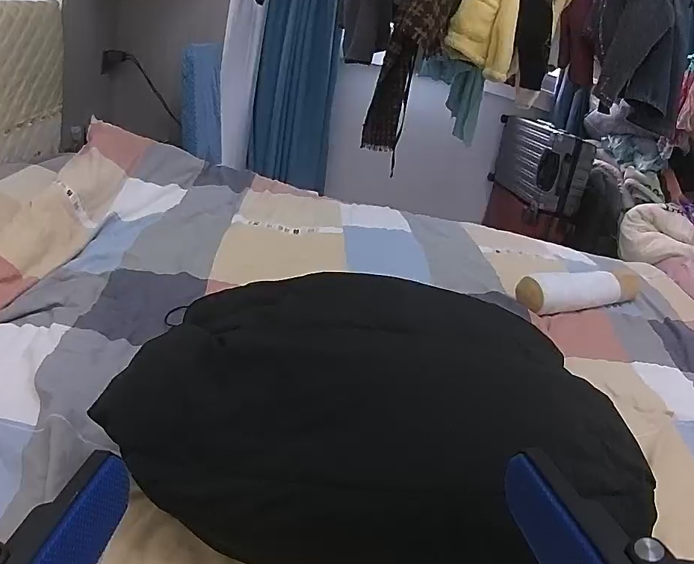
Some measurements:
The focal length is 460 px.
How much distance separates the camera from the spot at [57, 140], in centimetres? 113.5 cm.
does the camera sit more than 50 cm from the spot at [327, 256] Yes.
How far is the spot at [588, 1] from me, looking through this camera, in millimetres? 1471 mm.
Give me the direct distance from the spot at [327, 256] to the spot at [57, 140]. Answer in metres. 0.942 m.
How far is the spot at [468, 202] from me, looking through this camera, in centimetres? 266.9 cm.
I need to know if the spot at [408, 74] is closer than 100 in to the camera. Yes.
